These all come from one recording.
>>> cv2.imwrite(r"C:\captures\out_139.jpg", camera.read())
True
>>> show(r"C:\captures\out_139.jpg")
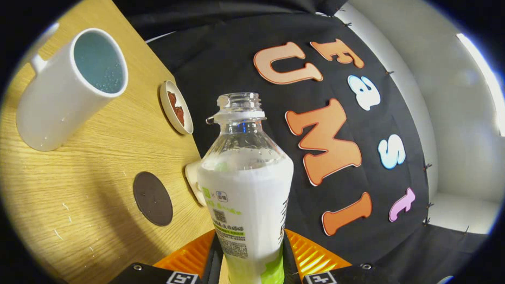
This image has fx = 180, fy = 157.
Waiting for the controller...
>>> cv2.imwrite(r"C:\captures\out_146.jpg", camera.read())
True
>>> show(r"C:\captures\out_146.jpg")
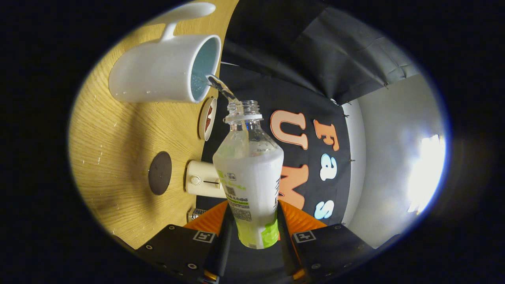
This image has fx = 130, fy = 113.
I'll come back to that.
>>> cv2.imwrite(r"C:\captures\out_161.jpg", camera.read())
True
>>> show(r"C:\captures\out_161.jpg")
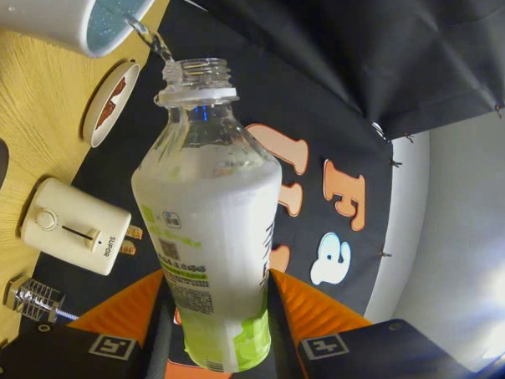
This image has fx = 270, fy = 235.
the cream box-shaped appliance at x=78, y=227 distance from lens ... 31.7 cm.
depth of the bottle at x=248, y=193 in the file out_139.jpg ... 8.3 cm.
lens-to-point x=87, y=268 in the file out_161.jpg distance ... 32.8 cm.
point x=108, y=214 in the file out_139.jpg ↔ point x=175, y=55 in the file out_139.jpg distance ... 90.4 cm.
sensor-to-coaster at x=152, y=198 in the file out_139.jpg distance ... 21.6 cm.
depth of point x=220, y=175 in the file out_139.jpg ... 8.3 cm.
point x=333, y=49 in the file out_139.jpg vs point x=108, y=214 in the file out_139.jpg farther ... Point x=333, y=49 in the file out_139.jpg.
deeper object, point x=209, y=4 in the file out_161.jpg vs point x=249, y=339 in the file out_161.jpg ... Point x=209, y=4 in the file out_161.jpg.
